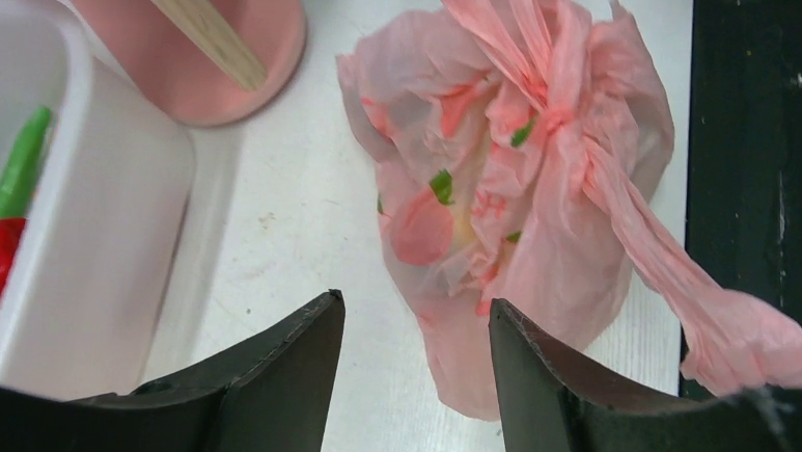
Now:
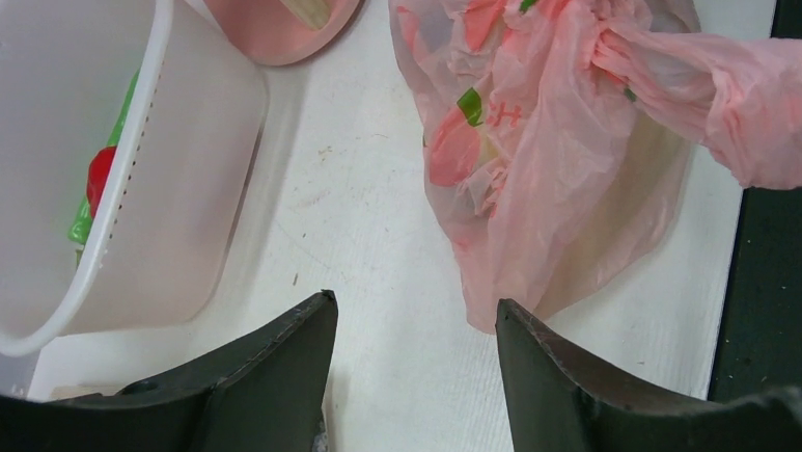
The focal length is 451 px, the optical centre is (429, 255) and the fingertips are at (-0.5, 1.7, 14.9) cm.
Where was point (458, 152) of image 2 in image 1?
[429, 231]
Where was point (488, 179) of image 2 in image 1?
[465, 264]
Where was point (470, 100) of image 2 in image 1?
[441, 179]
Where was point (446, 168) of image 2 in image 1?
[417, 247]
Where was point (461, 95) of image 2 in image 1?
[432, 174]
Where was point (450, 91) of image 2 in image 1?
[418, 167]
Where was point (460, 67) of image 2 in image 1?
[435, 147]
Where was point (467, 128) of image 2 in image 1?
[438, 206]
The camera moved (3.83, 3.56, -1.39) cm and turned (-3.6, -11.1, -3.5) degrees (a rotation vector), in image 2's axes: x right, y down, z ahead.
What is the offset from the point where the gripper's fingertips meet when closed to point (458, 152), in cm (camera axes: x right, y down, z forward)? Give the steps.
Match in image 1: (429, 231)
Lens distortion: small
Without the rotation = (429, 231) rotated by (3.6, 11.1, 3.5) degrees = (520, 204)
Shift in x = 520 - 458 = 62 px
Pixels from centre = 520 - 429 = 91 px
Depth = (focal length * move right - pixels from centre * move ahead) / shift = (451 * 3.83 - 91 * (-1.39)) / 62 = (1727.33 - (-126.49)) / 62 = 1853.82 / 62 = 29.9 cm
Right of the camera = (x - centre x) * depth / focal length = (458 - 429) * 29.9 / 451 = 1.9 cm
Down from the camera = (y - centre y) * depth / focal length = (152 - 255) * 29.9 / 451 = -6.8 cm
From the fingertips = (right, down, depth) - fingertips = (1.9, -6.8, 29.9) - (-0.5, 1.7, 14.9) = (2.4, -8.5, 15.0) cm
Between the fingers? no
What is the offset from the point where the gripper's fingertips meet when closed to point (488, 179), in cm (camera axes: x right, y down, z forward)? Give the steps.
Match in image 1: (465, 264)
Lens distortion: small
Without the rotation = (465, 264) rotated by (3.6, 11.1, 3.5) degrees = (556, 240)
Shift in x = 556 - 488 = 68 px
Pixels from centre = 556 - 429 = 127 px
Depth = (focal length * move right - pixels from centre * move ahead) / shift = (451 * 3.83 - 127 * (-1.39)) / 68 = (1727.33 - (-176.53)) / 68 = 1903.86 / 68 = 28.0 cm
Right of the camera = (x - centre x) * depth / focal length = (488 - 429) * 28.0 / 451 = 3.7 cm
Down from the camera = (y - centre y) * depth / focal length = (179 - 255) * 28.0 / 451 = -4.7 cm
From the fingertips = (right, down, depth) - fingertips = (3.7, -4.7, 28.0) - (-0.5, 1.7, 14.9) = (4.2, -6.4, 13.1) cm
Between the fingers? no
